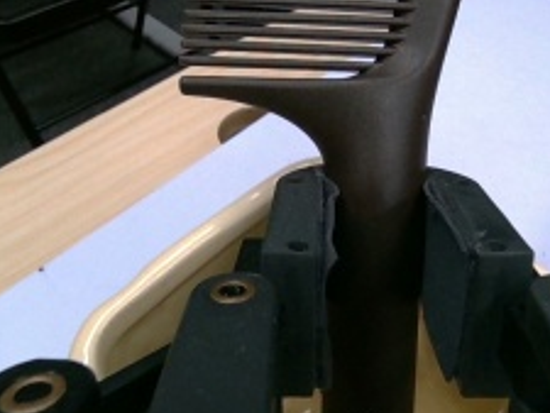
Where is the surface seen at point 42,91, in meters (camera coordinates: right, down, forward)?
(-0.563, -0.281, 1.376)

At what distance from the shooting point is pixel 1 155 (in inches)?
49.35

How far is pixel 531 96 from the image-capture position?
0.315m

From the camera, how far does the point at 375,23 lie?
99mm

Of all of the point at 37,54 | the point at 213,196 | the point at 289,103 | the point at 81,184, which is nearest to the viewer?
the point at 289,103

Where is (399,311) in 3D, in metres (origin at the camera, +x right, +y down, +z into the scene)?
(0.024, 0.020, 0.100)

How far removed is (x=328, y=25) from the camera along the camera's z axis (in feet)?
0.326

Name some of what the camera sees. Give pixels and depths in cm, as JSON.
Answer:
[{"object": "dark comb", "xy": [375, 201], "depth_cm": 9.8}]

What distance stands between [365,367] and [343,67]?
57 mm

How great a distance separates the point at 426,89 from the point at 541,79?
0.907ft

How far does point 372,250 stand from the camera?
99mm

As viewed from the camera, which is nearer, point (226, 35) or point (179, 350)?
point (179, 350)

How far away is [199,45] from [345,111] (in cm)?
3.1

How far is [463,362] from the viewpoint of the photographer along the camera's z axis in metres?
0.081

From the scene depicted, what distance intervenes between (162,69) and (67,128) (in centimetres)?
29.1

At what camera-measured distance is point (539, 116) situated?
0.995 feet

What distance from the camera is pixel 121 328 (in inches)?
4.21

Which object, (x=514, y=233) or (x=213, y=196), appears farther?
(x=213, y=196)
